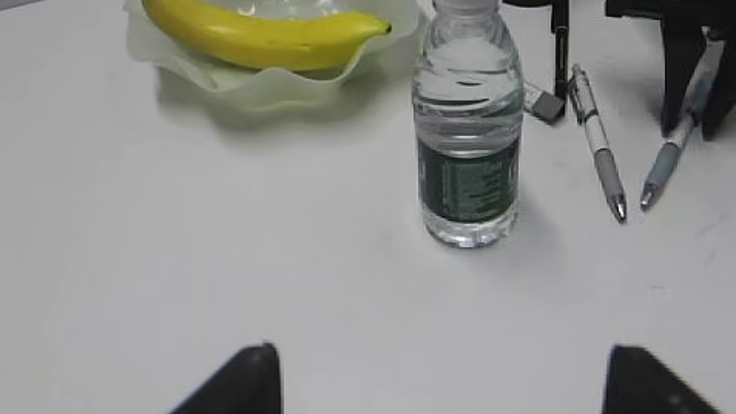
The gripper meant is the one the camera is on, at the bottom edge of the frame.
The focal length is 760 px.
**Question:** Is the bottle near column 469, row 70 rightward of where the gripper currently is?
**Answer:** Yes.

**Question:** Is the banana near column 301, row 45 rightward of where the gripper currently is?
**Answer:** No.

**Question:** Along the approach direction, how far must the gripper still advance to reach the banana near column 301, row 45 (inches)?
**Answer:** ~17.2 in.

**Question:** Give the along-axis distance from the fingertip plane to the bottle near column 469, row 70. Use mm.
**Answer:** ~260 mm.

